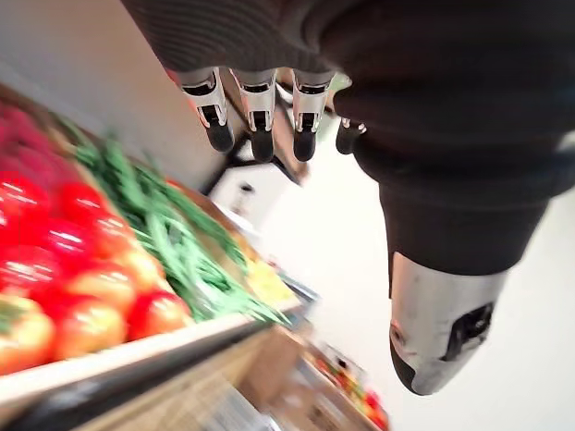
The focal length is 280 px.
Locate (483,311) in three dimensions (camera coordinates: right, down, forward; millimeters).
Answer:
(65, 32, 90)

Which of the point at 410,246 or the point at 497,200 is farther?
the point at 410,246

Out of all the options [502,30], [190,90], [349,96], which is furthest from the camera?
[190,90]

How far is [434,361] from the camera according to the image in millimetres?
106

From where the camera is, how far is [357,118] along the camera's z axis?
0.07 meters

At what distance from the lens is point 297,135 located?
0.628 ft

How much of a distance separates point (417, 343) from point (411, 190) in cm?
6.9

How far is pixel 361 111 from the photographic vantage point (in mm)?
65

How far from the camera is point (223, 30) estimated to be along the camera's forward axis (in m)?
0.08

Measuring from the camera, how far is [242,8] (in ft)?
0.23

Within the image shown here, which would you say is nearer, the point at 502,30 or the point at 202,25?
the point at 502,30

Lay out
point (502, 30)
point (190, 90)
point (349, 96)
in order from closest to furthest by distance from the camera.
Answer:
point (502, 30)
point (349, 96)
point (190, 90)

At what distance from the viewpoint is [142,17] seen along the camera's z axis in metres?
0.08

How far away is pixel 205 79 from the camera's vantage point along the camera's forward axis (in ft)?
0.41

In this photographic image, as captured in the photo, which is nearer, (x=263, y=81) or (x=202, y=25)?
(x=202, y=25)

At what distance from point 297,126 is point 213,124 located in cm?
5.3

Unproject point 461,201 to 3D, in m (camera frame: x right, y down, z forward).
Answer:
(0.039, -0.003, 0.063)

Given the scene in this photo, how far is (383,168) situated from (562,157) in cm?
3.5

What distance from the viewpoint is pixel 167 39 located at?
0.09m

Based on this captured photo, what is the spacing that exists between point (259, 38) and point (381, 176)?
51mm

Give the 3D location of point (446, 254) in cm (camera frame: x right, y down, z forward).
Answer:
(4.4, 1.1, 7.7)
